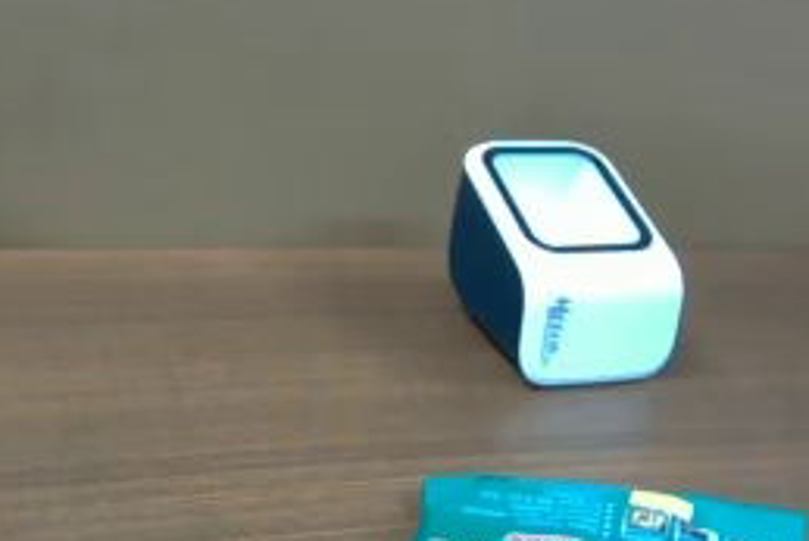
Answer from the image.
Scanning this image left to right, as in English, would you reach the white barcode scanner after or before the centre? after
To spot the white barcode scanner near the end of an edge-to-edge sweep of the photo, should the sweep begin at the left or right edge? left
